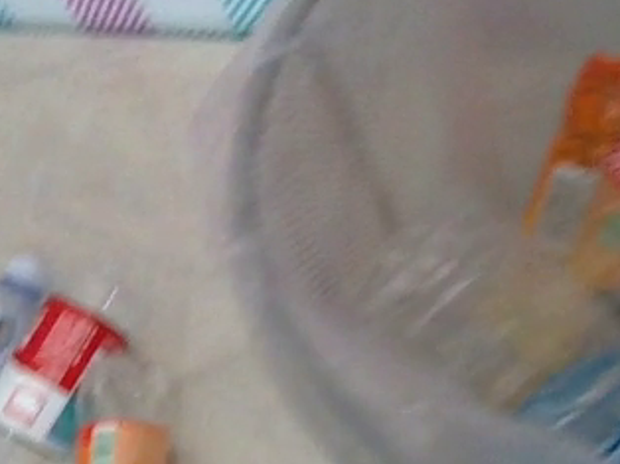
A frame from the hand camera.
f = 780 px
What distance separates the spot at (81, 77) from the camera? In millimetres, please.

709 mm.

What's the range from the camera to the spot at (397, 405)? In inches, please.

6.8 in.

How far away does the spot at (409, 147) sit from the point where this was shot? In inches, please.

12.1 in.

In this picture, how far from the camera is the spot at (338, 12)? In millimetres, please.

261 mm.

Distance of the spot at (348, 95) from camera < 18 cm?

No.

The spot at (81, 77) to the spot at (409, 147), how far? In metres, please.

0.486 m.

